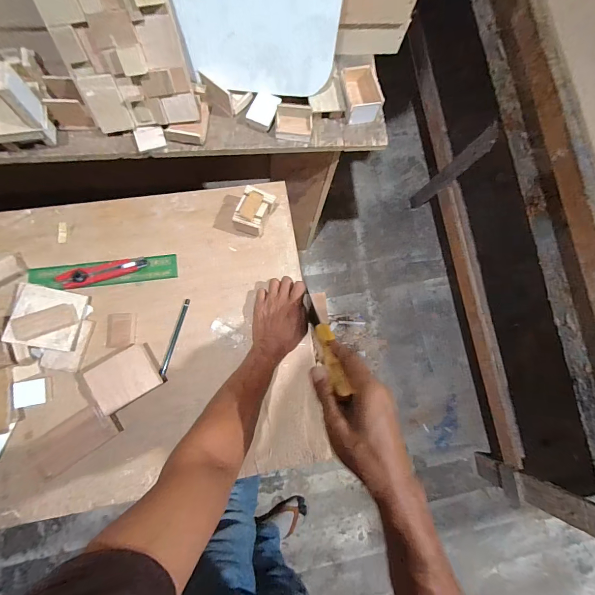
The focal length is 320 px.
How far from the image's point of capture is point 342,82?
63.2 cm

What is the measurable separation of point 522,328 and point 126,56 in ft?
5.689

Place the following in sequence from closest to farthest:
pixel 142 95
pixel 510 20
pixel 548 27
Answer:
pixel 142 95, pixel 548 27, pixel 510 20

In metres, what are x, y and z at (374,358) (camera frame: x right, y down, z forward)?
(0.331, 0.259, 1.364)

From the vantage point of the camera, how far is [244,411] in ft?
1.318

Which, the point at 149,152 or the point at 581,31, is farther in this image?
the point at 581,31

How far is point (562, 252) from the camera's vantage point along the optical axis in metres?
0.861

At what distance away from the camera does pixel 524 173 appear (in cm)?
93.3

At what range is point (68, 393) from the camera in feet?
1.751

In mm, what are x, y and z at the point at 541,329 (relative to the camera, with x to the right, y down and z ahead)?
(1078, 143, 1413)

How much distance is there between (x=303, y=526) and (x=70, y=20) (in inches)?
60.79

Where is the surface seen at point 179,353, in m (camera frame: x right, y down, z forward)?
(-0.210, 0.099, 0.566)

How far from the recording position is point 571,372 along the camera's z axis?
86.3 cm

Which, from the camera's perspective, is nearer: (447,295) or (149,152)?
(149,152)

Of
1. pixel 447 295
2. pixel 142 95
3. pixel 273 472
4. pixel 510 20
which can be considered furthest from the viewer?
pixel 447 295

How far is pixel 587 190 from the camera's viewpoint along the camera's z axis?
29.73 inches

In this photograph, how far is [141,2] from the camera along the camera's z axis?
462mm

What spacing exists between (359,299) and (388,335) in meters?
0.200

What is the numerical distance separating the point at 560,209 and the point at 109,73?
1.077 m

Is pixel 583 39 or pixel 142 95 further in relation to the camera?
pixel 583 39

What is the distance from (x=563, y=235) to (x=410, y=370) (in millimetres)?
749

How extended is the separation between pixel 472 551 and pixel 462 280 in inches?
42.00

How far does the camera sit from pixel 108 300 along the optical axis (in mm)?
566
